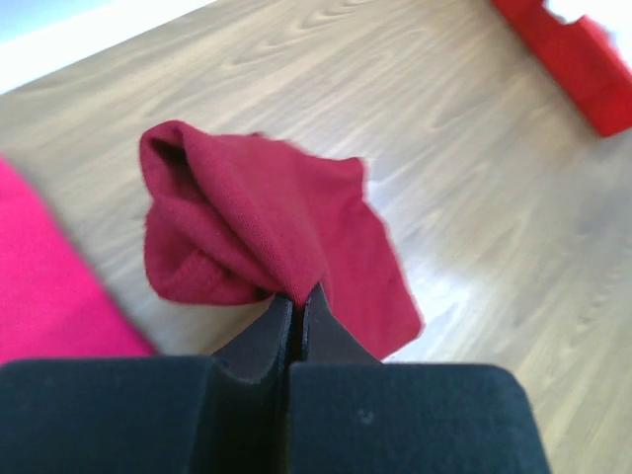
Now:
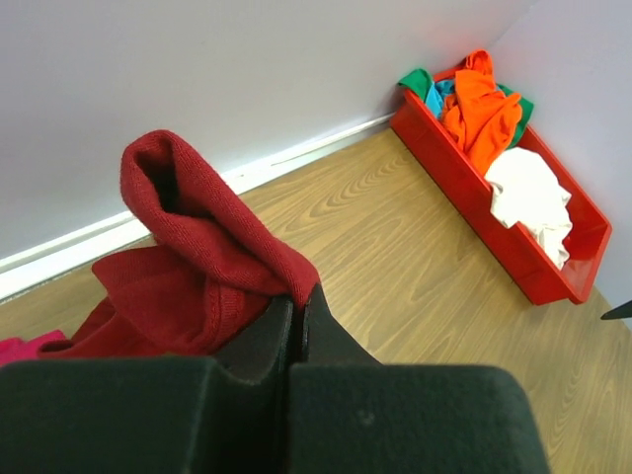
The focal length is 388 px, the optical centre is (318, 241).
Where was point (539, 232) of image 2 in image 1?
[620, 29]
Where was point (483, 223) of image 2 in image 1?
[540, 30]
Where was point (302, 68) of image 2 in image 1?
out of view
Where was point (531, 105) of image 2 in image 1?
out of view
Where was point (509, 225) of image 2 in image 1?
[569, 20]
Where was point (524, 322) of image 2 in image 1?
[586, 156]
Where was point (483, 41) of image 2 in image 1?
out of view
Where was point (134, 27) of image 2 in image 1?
out of view
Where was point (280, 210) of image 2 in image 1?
[261, 21]
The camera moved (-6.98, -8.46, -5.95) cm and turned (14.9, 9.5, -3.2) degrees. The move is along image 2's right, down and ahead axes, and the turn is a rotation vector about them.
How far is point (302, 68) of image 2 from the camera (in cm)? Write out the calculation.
Match in image 1: out of view, so can't triangulate
Depth by eye: about 38.0 cm
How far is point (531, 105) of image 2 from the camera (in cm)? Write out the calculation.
Match in image 1: out of view, so can't triangulate
Depth by eye: about 74.7 cm
